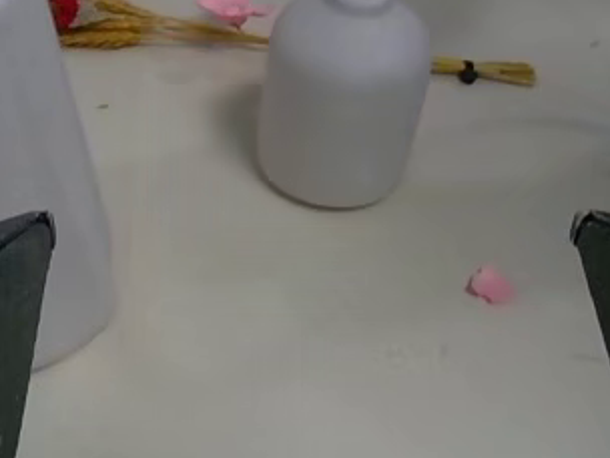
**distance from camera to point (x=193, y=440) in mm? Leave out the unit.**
269

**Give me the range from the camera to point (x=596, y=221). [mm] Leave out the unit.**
97

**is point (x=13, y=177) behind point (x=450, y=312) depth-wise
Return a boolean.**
False

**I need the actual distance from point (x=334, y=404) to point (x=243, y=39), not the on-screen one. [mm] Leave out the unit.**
231

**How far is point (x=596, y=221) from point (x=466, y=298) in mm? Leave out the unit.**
237

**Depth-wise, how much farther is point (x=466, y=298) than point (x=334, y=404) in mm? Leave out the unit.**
43

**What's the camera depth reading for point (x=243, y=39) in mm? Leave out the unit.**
438

